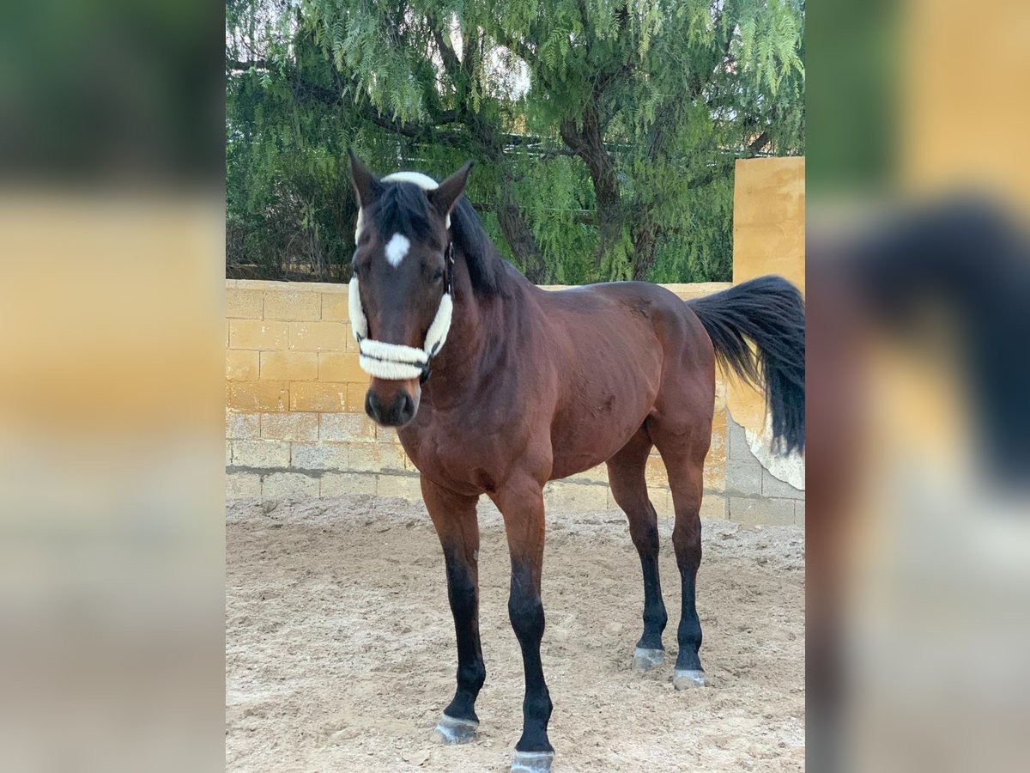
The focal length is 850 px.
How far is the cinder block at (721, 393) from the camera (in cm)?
564.5
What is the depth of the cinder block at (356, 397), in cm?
627.3
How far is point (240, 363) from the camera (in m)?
6.30
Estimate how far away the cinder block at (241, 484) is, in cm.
637.5
